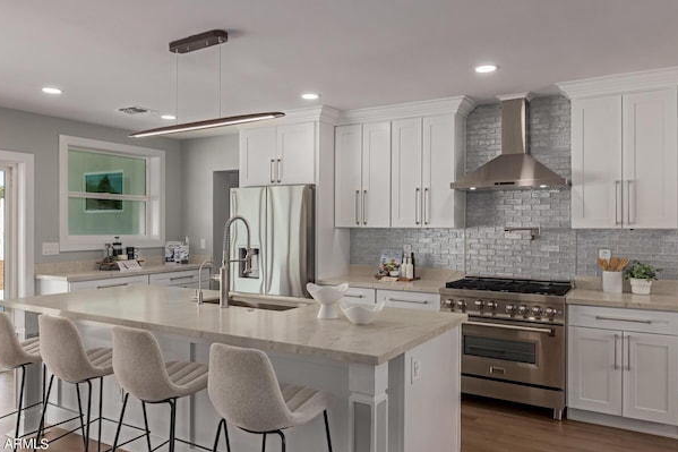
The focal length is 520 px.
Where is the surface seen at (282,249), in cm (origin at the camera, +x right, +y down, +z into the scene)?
(-53, 22, 492)

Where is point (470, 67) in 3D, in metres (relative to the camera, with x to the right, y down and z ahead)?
(0.89, -1.07, 3.55)

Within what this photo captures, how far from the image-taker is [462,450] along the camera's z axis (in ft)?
10.8

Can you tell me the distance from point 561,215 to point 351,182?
1.89 m

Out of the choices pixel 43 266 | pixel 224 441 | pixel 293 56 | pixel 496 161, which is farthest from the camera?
pixel 43 266

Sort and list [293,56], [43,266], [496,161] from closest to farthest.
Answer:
[293,56]
[496,161]
[43,266]

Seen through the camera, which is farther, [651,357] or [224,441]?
[651,357]

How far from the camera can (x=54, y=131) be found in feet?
17.1

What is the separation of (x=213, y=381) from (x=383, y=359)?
692 mm

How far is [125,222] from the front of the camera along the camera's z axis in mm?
6152

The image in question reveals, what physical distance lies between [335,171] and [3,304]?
2971mm

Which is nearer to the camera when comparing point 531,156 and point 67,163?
point 531,156

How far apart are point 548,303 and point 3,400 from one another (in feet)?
13.8

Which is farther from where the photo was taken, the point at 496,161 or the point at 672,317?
the point at 496,161

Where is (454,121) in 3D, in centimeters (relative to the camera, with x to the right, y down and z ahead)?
(99, -89, 450)

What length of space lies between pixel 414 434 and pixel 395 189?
2.75 metres

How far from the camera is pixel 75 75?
3.76 meters

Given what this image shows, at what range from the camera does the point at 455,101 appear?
4412 millimetres

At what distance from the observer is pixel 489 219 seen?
15.3 feet

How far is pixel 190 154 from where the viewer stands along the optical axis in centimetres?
658

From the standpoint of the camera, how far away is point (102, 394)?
3.25m

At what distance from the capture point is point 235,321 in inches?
104

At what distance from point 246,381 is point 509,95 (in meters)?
3.32
